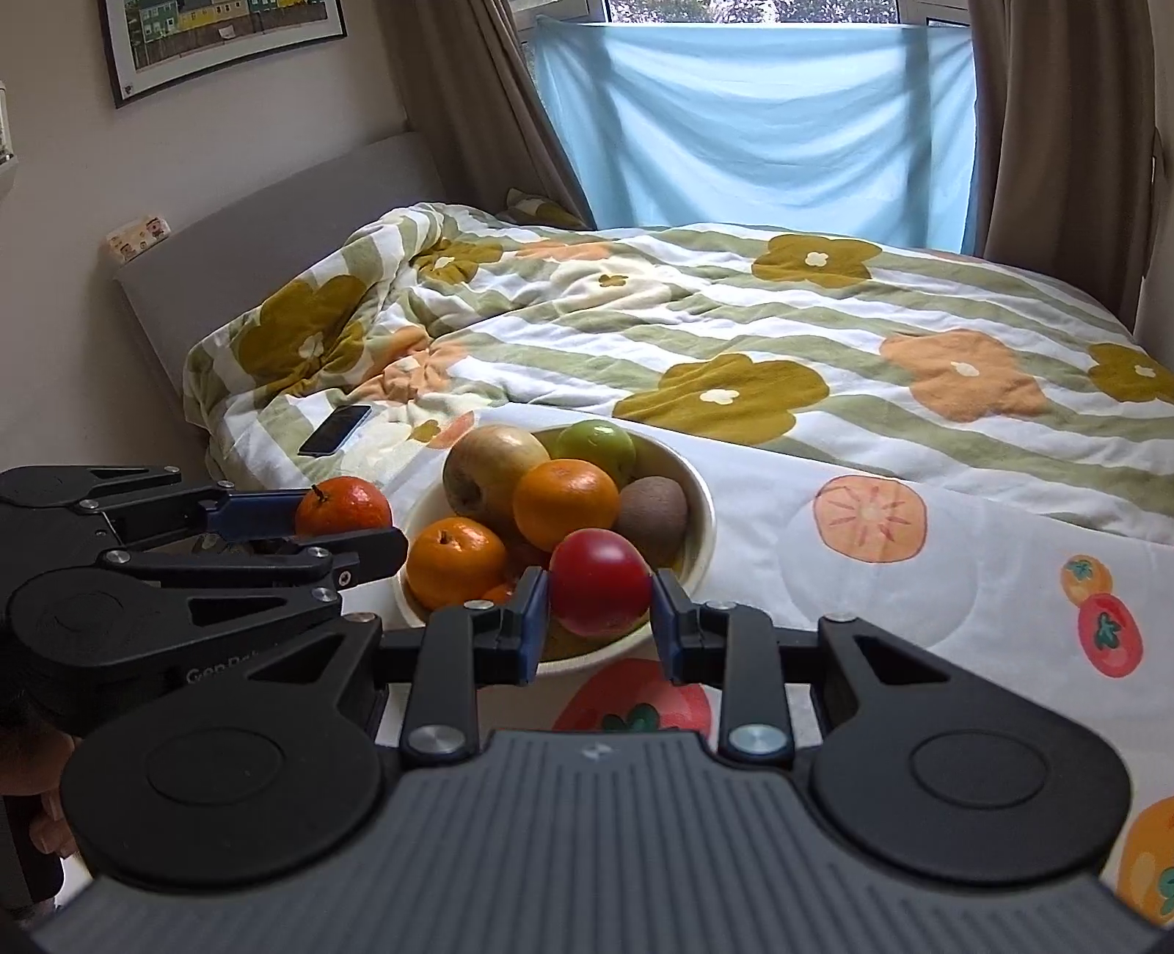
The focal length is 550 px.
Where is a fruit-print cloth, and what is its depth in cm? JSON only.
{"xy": [918, 573], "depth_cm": 28.8}
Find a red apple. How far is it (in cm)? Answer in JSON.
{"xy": [600, 582], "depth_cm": 13.4}
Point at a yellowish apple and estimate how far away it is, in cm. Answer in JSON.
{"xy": [492, 467], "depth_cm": 32.5}
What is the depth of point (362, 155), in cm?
131.7
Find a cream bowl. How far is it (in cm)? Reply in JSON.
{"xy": [701, 507], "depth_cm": 31.8}
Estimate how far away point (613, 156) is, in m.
1.535
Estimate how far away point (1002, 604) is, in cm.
25.5
